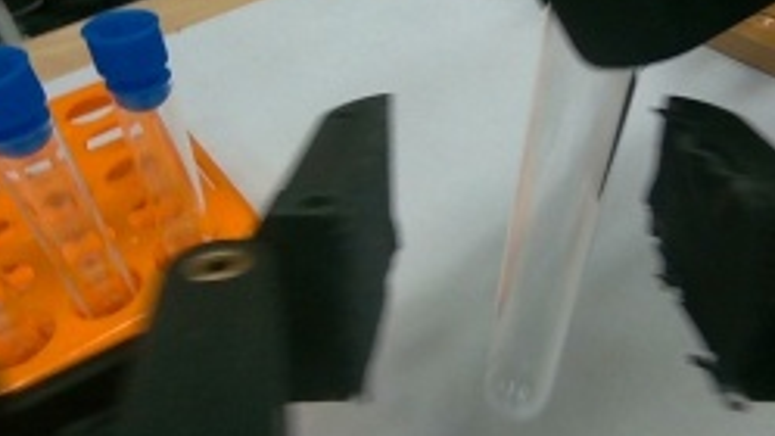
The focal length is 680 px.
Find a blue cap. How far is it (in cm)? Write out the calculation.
Pixel: (122, 32)
Edges: (115, 9), (145, 111)
Apparent size = √((145 - 115)² + (111 - 9)²) = 106 px
Physical size ≈ 2.4 cm
Depth = focal length × physical size / apparent size = 680 × 2.4 / 106 = 15.4 cm
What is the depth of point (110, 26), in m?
0.148
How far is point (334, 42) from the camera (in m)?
0.364
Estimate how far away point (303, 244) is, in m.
0.074
